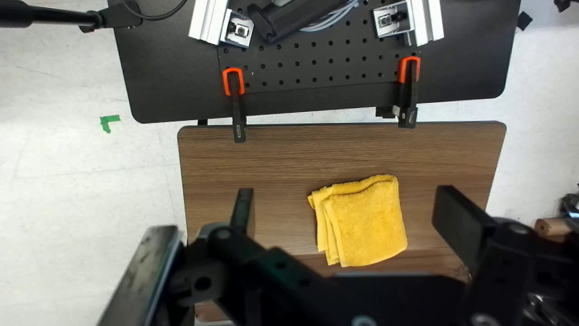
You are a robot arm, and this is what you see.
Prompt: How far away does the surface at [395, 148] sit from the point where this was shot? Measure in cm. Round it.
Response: 65 cm.

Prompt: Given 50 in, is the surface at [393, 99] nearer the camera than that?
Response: Yes.

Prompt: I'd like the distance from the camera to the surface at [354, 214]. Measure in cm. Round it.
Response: 66 cm.

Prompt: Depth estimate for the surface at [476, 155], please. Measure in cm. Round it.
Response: 67 cm.

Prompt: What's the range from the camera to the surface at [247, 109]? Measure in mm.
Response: 523 mm.

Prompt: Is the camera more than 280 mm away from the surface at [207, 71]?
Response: Yes.

